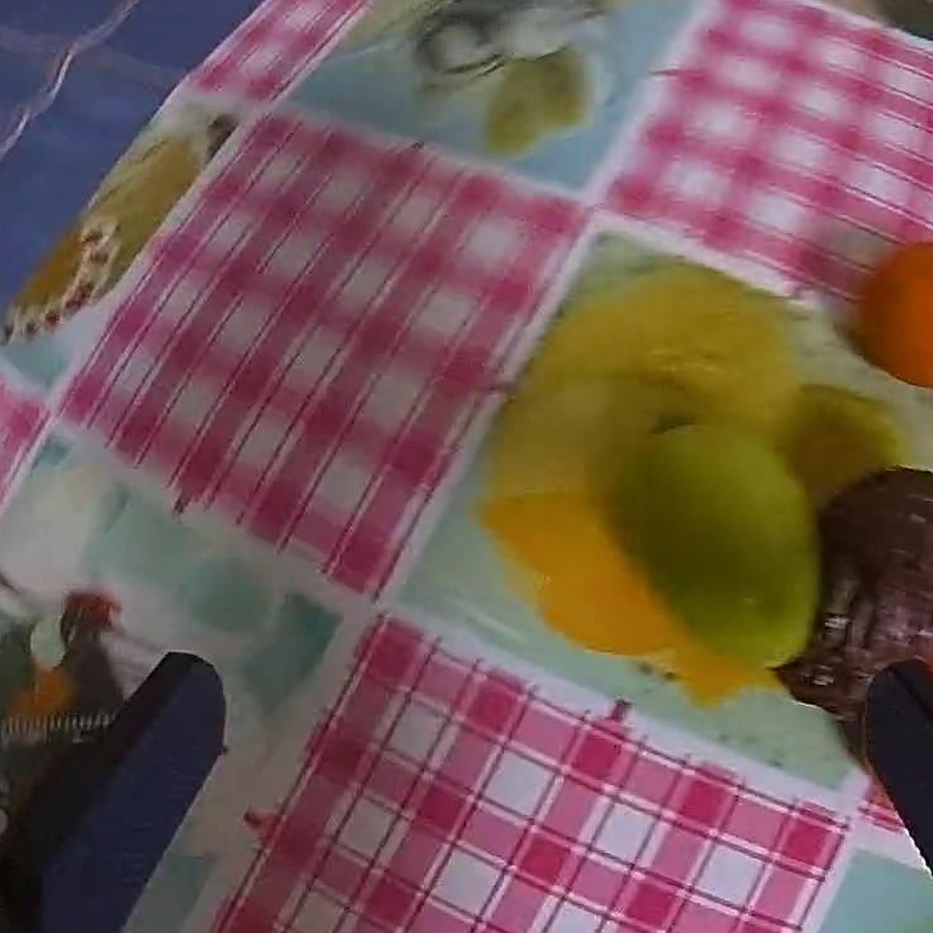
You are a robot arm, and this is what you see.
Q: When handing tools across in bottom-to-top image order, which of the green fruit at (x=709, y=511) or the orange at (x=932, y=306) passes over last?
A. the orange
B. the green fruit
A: A
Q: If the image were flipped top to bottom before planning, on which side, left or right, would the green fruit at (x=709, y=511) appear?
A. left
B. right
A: B
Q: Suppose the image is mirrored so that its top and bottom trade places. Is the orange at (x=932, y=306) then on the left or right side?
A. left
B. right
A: B
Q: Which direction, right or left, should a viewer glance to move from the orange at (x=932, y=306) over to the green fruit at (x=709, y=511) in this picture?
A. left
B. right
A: A
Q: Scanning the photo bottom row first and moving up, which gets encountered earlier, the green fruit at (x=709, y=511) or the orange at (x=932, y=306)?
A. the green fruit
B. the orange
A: A
